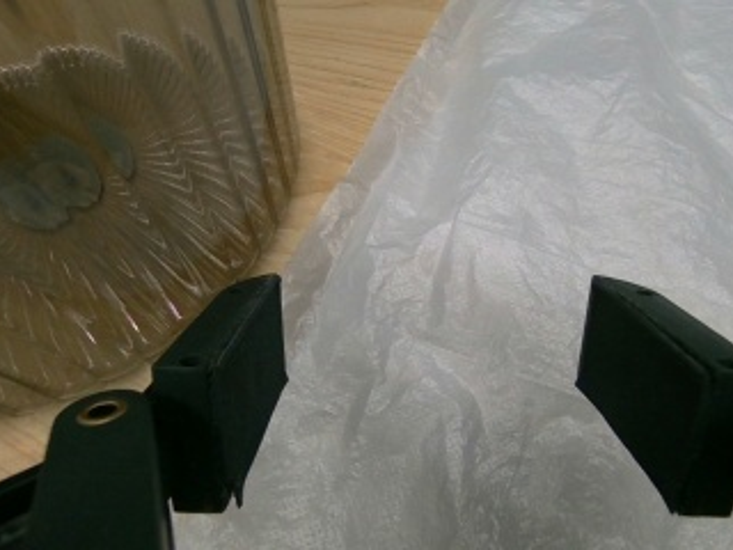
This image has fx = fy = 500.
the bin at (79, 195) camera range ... 4.1 in
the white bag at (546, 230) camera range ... 5.9 in
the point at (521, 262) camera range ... 5.8 in
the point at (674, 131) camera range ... 6.6 in
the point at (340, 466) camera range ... 4.8 in
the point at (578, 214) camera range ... 6.0 in
